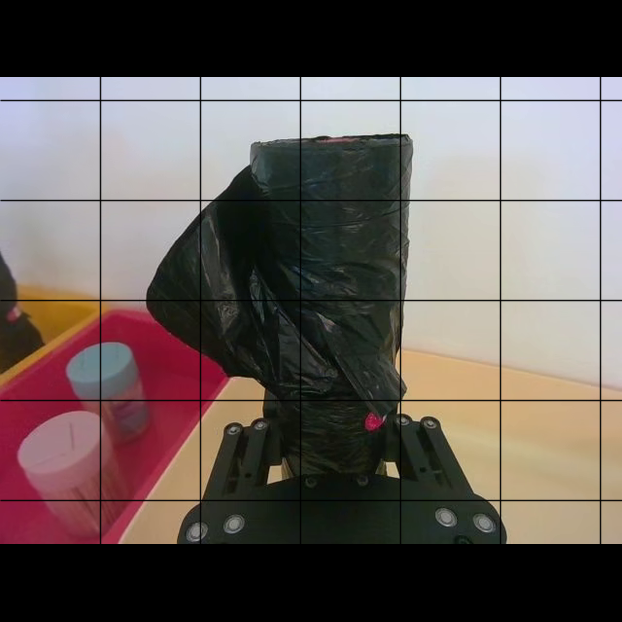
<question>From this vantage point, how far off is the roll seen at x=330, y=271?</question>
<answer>Around 9.8 centimeters.</answer>
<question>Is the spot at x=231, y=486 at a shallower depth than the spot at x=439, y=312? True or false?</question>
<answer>True.</answer>
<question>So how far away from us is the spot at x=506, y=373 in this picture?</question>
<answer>Around 30.5 centimeters.</answer>
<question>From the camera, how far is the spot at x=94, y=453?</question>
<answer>Around 24.0 centimeters.</answer>
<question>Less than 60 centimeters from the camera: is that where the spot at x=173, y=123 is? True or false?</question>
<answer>True.</answer>
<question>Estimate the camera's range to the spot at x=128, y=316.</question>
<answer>Around 38.4 centimeters.</answer>
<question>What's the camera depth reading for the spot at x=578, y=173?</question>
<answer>Around 22.5 centimeters.</answer>
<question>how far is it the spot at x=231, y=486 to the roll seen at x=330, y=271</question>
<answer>Around 7.8 centimeters.</answer>
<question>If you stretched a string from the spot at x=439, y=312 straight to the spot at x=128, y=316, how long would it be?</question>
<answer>Around 29.8 centimeters.</answer>
